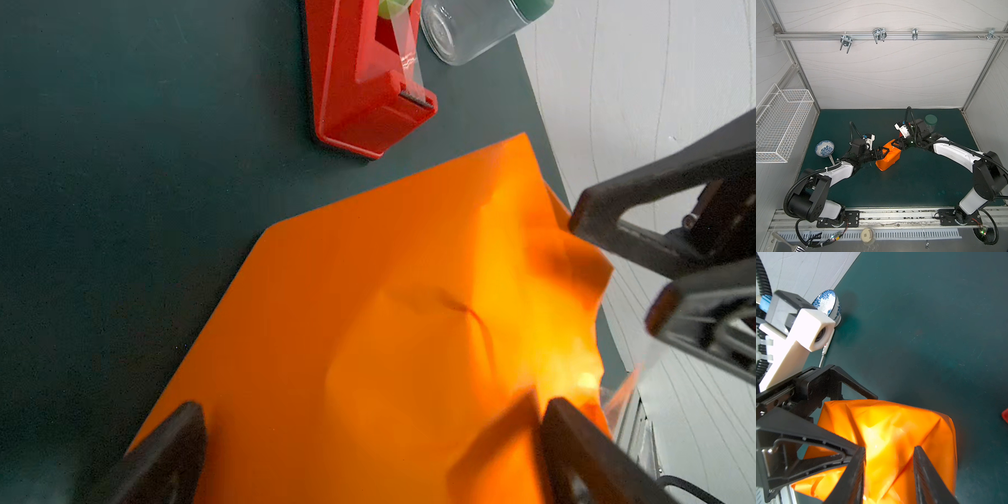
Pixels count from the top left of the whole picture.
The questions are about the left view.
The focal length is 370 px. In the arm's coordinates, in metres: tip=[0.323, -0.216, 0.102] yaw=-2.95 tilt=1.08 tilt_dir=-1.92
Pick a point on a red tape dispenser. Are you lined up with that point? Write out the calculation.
Red tape dispenser: pixel (362, 64)
Going straight down, the gripper lands at: (368, 429)
Error right in the image ≈ 0.046 m
Error up in the image ≈ 0.172 m
Image right, in the arm's axes = (cos(yaw), sin(yaw)) = (cos(-2.95), sin(-2.95)) = (-0.982, -0.190)
Image up, in the arm's axes = (-sin(yaw), cos(yaw)) = (0.190, -0.982)
Move = error right × image right + error up × image up = 0.046 × (-0.982, -0.190) + 0.172 × (0.190, -0.982) = (-0.012, -0.178) m
Goal = tip + move = (0.323, -0.216) + (-0.012, -0.178) = (0.311, -0.394) m
Length of the move = √((-0.012)² + (-0.178)²) = 0.178 m
Lined up (within 0.02 m)? 0.178 ≥ 0.02, so no
